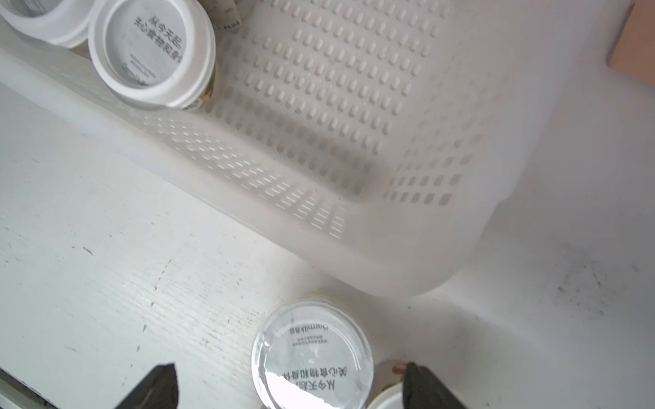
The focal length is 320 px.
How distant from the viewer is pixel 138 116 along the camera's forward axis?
0.17m

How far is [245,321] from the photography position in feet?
0.80

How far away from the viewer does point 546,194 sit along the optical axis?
10.21 inches

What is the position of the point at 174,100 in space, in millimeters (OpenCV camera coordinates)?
(-91, -58, 177)

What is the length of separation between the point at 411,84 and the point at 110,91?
215 millimetres

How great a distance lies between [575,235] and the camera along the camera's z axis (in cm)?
25.9

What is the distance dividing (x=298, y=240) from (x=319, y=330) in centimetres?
7.2

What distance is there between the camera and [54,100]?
0.471ft

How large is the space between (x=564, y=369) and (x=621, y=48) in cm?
21.3

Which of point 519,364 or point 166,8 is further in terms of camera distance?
point 519,364

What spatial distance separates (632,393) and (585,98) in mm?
196

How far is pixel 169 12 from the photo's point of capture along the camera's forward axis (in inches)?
6.74

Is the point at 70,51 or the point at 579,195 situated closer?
the point at 70,51

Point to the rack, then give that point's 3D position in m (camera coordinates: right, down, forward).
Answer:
(357,61), at (0.022, -0.105, 0.257)

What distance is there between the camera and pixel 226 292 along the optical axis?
0.24 metres

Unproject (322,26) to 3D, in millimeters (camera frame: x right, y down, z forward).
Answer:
(-5, -133, 257)

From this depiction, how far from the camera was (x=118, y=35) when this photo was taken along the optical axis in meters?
0.17
